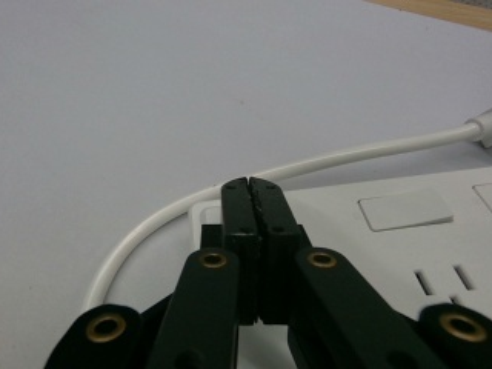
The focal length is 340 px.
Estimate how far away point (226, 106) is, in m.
0.203
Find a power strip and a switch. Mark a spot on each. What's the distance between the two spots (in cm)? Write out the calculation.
Power strip: at (463, 257), depth ≈ 10.6 cm
Switch: at (417, 208), depth ≈ 11.8 cm
Offset across the image ≈ 1.7 cm
Depth offset = 11.8 - 10.6 = 1.2 cm
Distance = √(offset across the image² + depth offset²) = √(1.7² + 1.2²) = 2.1 cm
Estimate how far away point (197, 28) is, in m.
0.271
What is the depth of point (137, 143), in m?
0.185
